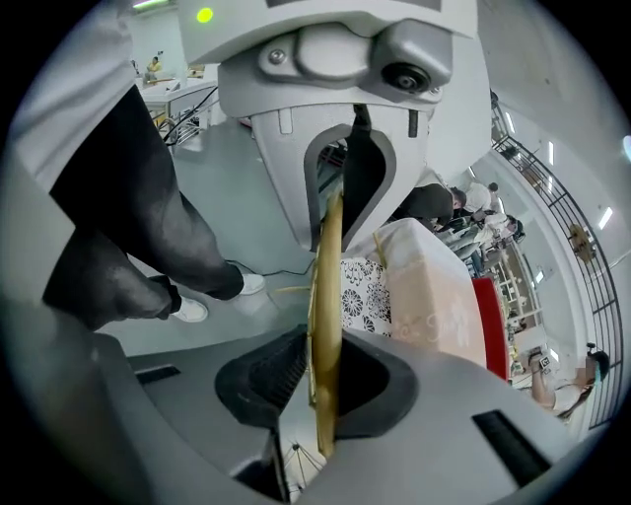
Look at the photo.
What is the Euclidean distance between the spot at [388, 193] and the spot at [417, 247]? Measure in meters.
Roughly 0.35 meters in a straight line.
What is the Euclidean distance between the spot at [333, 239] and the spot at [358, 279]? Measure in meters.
Roughly 0.36 meters in a straight line.
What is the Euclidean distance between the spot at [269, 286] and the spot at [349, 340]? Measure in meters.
Roughly 0.77 meters in a straight line.
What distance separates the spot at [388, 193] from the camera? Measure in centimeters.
Maybe 9 centimeters.
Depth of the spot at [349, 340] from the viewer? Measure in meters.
Its depth is about 0.08 meters.
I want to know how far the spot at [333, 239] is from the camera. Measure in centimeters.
Roughly 10 centimeters.
